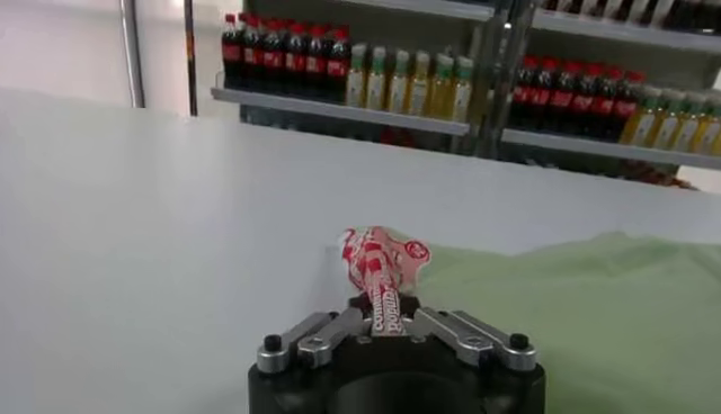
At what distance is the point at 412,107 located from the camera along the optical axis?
1.246 m

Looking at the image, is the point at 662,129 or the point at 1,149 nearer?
the point at 1,149

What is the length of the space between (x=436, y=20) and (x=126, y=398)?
60.75 inches

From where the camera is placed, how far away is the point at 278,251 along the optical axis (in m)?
0.290

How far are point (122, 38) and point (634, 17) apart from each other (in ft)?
6.988

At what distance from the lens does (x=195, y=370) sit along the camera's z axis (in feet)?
0.609

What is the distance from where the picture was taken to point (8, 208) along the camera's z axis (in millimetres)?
294

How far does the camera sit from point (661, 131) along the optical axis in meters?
1.227

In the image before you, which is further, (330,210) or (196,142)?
(196,142)

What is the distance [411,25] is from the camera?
142.6 cm

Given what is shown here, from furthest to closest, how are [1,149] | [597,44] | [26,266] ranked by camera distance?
[597,44], [1,149], [26,266]

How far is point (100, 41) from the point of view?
181.5 cm

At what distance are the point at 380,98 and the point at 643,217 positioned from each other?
922mm

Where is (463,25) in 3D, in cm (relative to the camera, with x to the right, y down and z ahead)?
(39.5, -72.1, 142.0)

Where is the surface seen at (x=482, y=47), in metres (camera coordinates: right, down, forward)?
(0.397, -0.538, 1.204)

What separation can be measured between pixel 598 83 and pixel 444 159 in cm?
96.6

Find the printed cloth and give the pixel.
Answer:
[383,263]

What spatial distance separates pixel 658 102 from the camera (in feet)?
4.035
